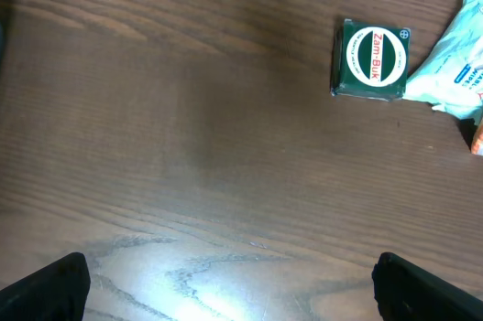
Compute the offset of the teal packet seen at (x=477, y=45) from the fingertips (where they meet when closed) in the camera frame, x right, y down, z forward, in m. (0.223, -0.142, 0.168)
